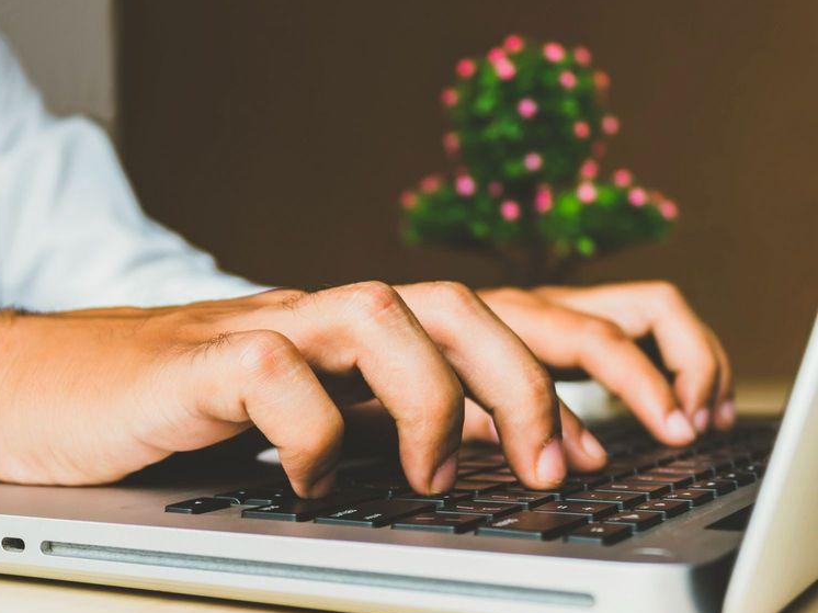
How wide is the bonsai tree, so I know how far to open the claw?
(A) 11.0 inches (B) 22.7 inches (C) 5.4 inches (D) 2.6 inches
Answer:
C
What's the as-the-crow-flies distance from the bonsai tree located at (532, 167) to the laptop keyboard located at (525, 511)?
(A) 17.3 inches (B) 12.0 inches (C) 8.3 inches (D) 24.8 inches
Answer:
D
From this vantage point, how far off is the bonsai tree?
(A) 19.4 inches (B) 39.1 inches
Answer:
B
